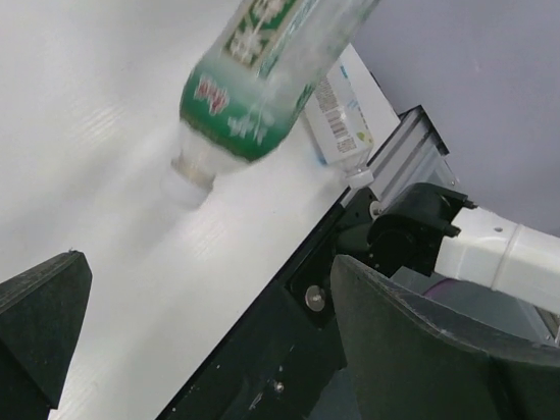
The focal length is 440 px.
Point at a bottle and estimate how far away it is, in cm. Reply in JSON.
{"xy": [307, 4], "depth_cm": 21.1}
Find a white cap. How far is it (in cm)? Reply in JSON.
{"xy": [185, 192], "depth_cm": 26.1}
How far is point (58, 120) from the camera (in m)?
0.40
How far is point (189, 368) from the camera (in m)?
0.41
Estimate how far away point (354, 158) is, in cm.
52.4
